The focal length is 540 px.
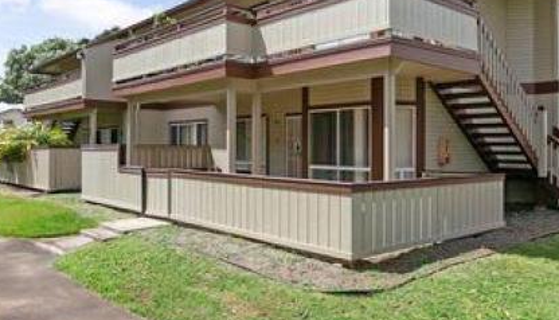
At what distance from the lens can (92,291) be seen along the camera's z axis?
27.9 feet

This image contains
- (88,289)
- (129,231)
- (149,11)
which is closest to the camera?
(88,289)

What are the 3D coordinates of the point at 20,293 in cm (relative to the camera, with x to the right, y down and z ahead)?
(-378, 195, 853)

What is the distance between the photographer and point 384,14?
9.25m

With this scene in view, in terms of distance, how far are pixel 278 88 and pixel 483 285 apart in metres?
6.92

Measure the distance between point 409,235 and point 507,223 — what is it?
3.78 m

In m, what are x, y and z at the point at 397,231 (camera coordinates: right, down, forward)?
(1.98, 1.21, 9.03)

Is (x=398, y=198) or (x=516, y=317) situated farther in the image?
(x=398, y=198)

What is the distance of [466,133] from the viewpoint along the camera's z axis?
1403 cm

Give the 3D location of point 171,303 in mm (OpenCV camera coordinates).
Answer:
(-1428, 1906, 7567)

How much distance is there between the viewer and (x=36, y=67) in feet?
111

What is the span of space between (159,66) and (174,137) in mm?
7746

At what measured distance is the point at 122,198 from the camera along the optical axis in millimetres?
15690

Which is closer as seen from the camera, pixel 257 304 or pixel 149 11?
pixel 257 304

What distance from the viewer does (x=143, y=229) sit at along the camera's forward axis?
1267 cm

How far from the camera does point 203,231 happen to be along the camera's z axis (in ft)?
39.8

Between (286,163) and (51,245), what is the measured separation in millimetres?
6705

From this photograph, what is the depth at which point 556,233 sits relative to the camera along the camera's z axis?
10.8 metres

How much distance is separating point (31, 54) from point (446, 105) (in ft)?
190

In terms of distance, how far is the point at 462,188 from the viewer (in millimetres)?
10262

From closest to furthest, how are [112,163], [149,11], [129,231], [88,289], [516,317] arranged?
1. [516,317]
2. [88,289]
3. [129,231]
4. [112,163]
5. [149,11]

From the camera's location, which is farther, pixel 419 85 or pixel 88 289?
pixel 419 85

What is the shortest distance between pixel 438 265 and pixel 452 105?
6.14 meters
